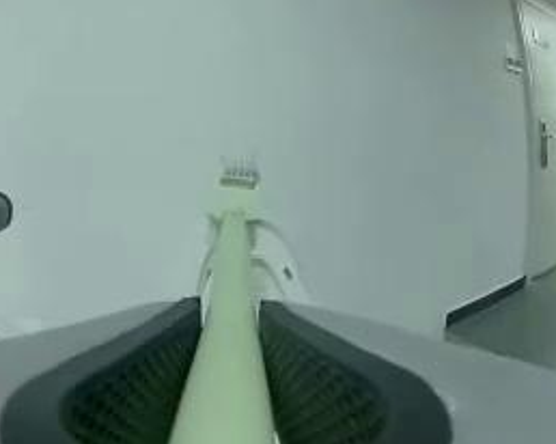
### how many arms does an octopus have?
an octopus has eight arms.

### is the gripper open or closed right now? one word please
closed

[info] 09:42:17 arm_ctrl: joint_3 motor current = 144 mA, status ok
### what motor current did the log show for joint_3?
the log shows 144 mA for joint_3.

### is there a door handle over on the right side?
yes, there is

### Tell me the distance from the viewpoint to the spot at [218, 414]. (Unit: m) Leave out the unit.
0.09

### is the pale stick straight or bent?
it's straight

